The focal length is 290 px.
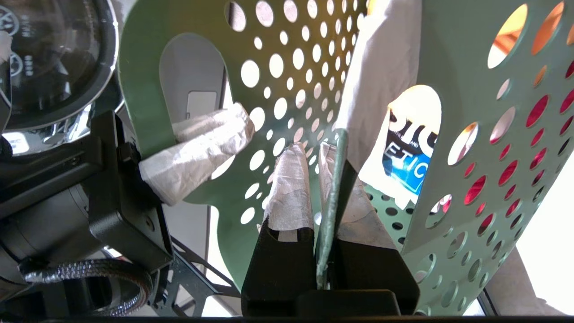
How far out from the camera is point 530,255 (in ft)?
1.819

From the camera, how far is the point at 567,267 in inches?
20.60

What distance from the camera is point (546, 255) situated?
1.769ft

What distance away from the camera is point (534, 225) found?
0.544 metres

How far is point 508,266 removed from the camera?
581 millimetres

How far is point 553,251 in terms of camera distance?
532mm

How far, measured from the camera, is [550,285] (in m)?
0.542
